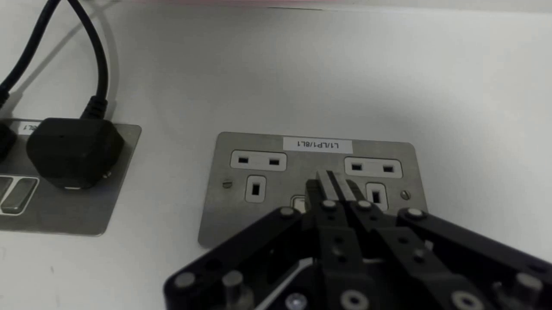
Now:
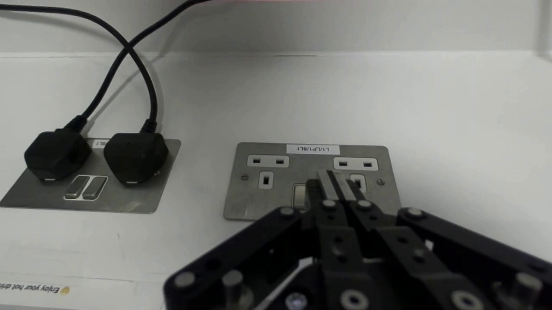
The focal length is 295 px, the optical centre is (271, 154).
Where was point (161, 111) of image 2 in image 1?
[114, 83]
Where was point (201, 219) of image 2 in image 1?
[168, 246]
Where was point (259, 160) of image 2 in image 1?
[247, 159]
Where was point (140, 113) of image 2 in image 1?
[87, 83]
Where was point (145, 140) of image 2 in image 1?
[87, 131]
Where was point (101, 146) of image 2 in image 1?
[29, 133]
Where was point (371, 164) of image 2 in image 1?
[392, 169]
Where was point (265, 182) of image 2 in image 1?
[255, 192]
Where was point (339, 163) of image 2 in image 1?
[351, 166]
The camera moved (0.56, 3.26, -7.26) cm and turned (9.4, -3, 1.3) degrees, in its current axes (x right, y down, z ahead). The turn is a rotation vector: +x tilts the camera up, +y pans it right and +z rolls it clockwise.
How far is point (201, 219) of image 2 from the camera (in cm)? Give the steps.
Same point in image 1: (168, 246)
Lens distortion: small
Without the rotation = (168, 246) rotated by (-9.4, 3, -1.3) degrees = (181, 303)
Disparity in y = 303 - 219 = 84 px
Pixels from centre = 303 - 154 = 149 px
Depth = (focal length * move down - pixels from centre * move ahead) / disparity = (295 * 3.26 - 149 * (-7.26)) / 84 = (961.7 - (-1081.74)) / 84 = 2043.44 / 84 = 24.3 cm
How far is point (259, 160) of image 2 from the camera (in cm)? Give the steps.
Same point in image 1: (247, 159)
Lens distortion: small
Without the rotation = (247, 159) rotated by (-9.4, 3, -1.3) degrees = (263, 208)
Disparity in y = 208 - 160 = 48 px
Pixels from centre = 208 - 154 = 54 px
Depth = (focal length * move down - pixels from centre * move ahead) / disparity = (295 * 3.26 - 54 * (-7.26)) / 48 = (961.7 - (-392.04)) / 48 = 1353.74 / 48 = 28.2 cm
